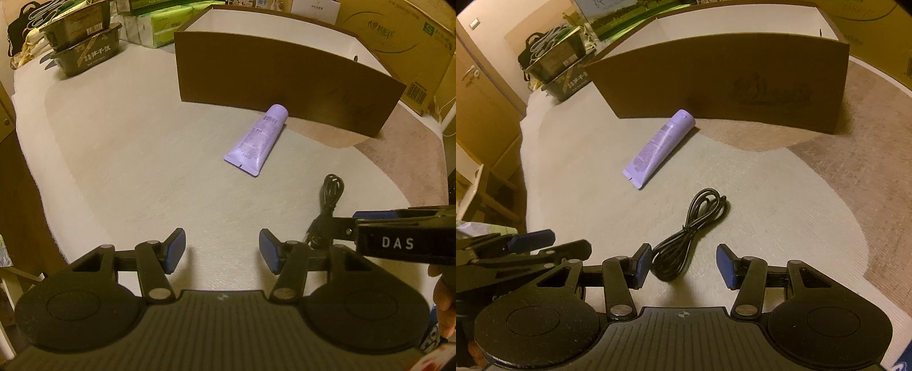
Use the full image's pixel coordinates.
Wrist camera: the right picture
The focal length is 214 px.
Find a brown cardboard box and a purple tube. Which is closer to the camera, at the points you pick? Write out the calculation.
Brown cardboard box: at (727, 86), depth: about 21.2 cm
Purple tube: at (659, 148), depth: about 24.9 cm
Comparison: 21.2 < 24.9
Closer to the camera: brown cardboard box
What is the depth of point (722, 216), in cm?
20.0
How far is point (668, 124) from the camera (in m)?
0.251
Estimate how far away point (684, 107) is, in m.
0.269
